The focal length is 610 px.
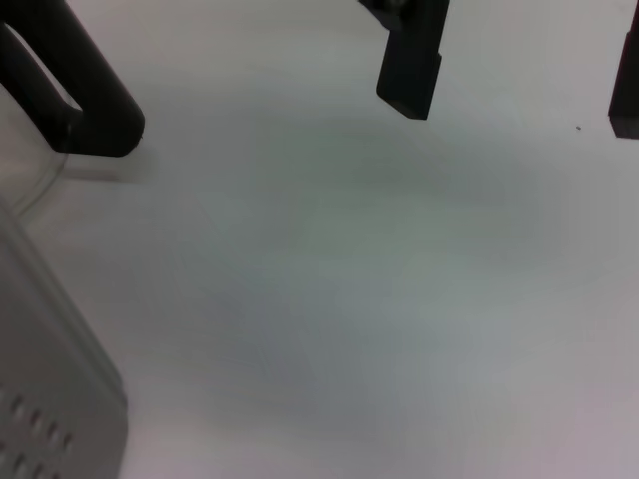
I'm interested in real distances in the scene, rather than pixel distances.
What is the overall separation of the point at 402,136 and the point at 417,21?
0.13 meters

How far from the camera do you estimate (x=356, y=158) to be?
27.8 cm

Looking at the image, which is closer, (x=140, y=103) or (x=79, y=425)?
(x=79, y=425)

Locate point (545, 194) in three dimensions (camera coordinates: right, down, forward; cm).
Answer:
(10.1, -2.1, 26.6)

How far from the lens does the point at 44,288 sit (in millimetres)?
145

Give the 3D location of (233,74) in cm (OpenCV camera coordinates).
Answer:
(-4.0, -8.6, 30.9)

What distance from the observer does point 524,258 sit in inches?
9.80

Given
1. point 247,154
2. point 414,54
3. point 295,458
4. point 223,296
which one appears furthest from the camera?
point 247,154

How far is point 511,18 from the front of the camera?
32.5 centimetres

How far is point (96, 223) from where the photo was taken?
26.3cm

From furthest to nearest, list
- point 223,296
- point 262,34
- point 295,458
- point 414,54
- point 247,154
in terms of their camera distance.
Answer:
point 262,34, point 247,154, point 223,296, point 295,458, point 414,54

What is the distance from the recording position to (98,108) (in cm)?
23.7

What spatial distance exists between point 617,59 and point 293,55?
0.16 meters

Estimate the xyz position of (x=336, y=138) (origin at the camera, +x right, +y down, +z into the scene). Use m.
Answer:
(0.011, -0.049, 0.285)

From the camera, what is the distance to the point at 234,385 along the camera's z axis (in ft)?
0.73

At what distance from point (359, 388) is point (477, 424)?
0.140ft

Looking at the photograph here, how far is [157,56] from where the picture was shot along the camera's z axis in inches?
12.49

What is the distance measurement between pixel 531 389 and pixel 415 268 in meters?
0.06

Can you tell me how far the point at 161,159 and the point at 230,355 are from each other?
10.4 cm

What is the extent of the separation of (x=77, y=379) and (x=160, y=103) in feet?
0.57

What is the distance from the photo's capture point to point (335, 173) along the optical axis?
27.4 cm

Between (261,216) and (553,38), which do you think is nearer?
(261,216)
